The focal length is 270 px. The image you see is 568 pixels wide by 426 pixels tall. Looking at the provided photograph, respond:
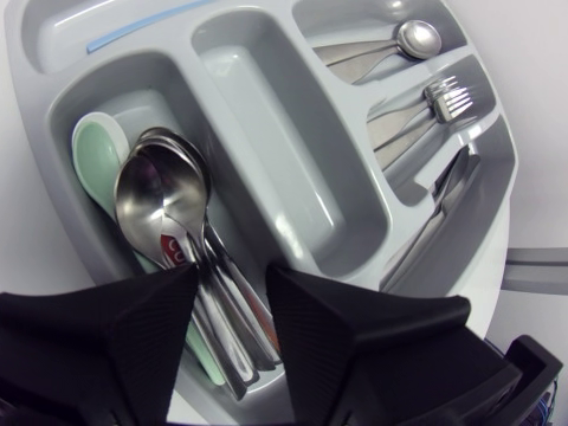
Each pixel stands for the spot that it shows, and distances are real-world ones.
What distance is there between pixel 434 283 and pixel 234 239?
130 mm

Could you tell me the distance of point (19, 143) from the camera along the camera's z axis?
8.3 centimetres

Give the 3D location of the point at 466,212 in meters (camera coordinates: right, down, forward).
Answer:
(0.159, 0.002, 0.193)

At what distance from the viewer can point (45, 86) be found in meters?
0.066

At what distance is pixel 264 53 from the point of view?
0.376 ft

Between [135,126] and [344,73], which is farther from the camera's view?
[344,73]

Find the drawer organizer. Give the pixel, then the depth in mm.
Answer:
(34, 71), 64 mm

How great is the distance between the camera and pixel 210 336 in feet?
0.354

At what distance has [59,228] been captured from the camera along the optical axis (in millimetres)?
94

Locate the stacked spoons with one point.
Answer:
(157, 201)

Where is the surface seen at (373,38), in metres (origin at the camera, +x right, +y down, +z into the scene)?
(0.084, -0.145, 0.186)

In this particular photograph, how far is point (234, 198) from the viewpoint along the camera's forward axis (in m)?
0.108

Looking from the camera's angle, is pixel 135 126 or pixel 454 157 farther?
pixel 454 157

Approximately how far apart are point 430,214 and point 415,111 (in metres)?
0.114

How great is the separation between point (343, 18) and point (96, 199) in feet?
0.638

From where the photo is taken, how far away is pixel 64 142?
8.0 cm

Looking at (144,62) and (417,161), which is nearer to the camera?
(144,62)

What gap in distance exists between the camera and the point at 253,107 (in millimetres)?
127

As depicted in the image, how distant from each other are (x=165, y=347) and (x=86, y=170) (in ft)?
0.249
